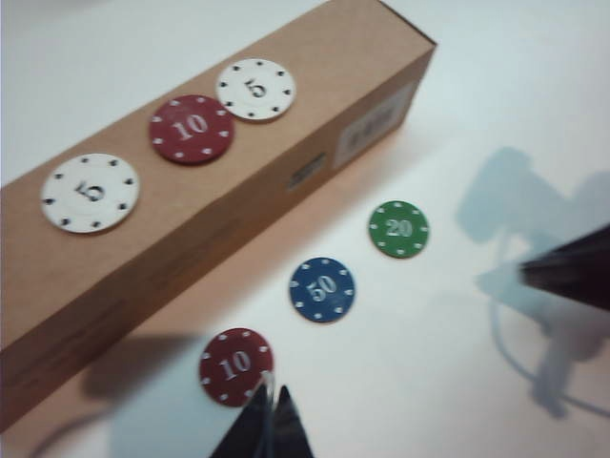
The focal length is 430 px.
### How far away does the red chip located at column 192, row 128 sit from the point where this was shot in millimeters? Leave out the unit.
202

### To grasp the red chip located at column 192, row 128, what opening width is needed in millimeters? Leave out the unit.
38

### To pick up the white chip located at column 90, row 193, how wide is it across in millimeters? Leave out the unit.
39

### Along the viewing direction, how far away is the white chip located at column 90, row 193 in millimeters? Leave out the unit.
184

### Can you tell how far the rectangular box located at column 77, row 291 is from the camera in millimeters? Leave out the unit.
170

